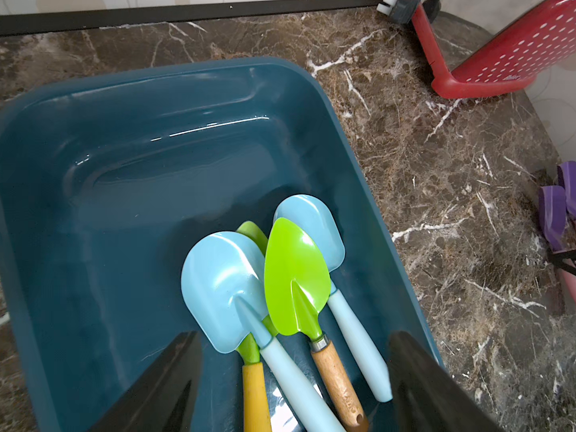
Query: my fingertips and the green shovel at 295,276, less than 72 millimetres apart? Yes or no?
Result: No
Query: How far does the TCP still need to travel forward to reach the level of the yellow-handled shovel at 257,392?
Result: Roughly 6.2 centimetres
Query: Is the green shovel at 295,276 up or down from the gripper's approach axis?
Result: Down
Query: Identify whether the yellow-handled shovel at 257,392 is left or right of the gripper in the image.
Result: Left
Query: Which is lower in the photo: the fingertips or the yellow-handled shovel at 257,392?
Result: The yellow-handled shovel at 257,392
